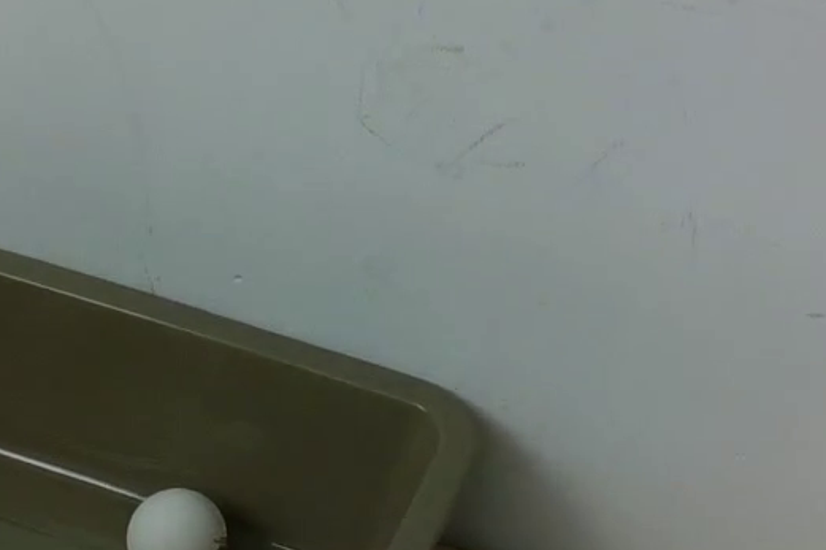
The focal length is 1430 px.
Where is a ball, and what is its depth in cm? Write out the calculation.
Pixel: (173, 523)
Endpoints: (127, 538), (225, 538)
Span in the image = 225 - 127 = 98 px
Actual span: about 3.9 cm
Distance from the camera = focal length * actual span / span in the image = 1430 * 3.9 / 98 = 56.9 cm
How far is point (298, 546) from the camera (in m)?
0.605
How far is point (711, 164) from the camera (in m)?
0.456
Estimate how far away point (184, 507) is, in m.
0.572
